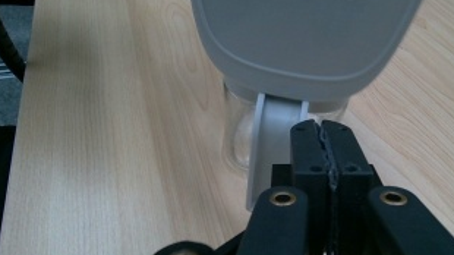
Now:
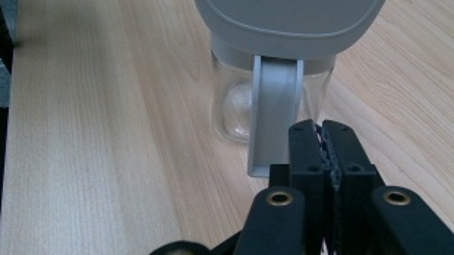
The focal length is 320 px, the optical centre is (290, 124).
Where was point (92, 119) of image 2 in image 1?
[98, 149]
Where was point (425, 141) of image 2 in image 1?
[441, 179]
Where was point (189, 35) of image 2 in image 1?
[200, 61]
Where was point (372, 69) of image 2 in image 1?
[386, 99]
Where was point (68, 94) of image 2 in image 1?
[74, 122]
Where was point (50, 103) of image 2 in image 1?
[56, 131]
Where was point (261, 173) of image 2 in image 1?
hidden
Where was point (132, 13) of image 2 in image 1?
[143, 38]
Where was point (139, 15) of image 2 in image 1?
[151, 39]
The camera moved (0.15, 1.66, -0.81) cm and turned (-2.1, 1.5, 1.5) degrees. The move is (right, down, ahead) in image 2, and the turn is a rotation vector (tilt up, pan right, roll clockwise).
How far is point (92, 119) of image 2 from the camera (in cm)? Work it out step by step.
Same point in image 1: (98, 149)
Lens distortion: small
Without the rotation = (98, 149) rotated by (2.1, -1.5, -1.5) degrees = (88, 143)
Parallax in y = 143 − 119 = 24 px
Pixels from centre = 143 − 124 = 19 px
Depth = (focal length × move down − pixels from centre × move ahead) / parallax = (320 × 1.66 − 19 × (-0.81)) / 24 = (531.2 − (-15.39)) / 24 = 546.59 / 24 = 22.8 cm
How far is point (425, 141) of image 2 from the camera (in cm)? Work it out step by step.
Same point in image 1: (441, 179)
Lens distortion: small
Without the rotation = (441, 179) rotated by (2.1, -1.5, -1.5) degrees = (431, 163)
Parallax in y = 163 − 141 = 22 px
Pixels from centre = 163 − 124 = 39 px
Depth = (focal length × move down − pixels from centre × move ahead) / parallax = (320 × 1.66 − 39 × (-0.81)) / 22 = (531.2 − (-31.59)) / 22 = 562.79 / 22 = 25.6 cm
